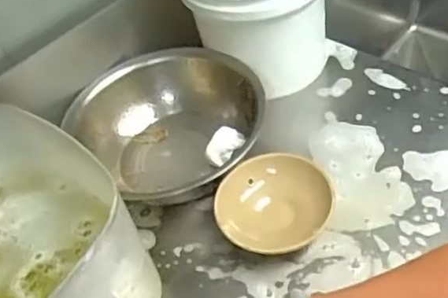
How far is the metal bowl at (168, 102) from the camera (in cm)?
79.9
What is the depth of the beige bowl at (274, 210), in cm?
69.9
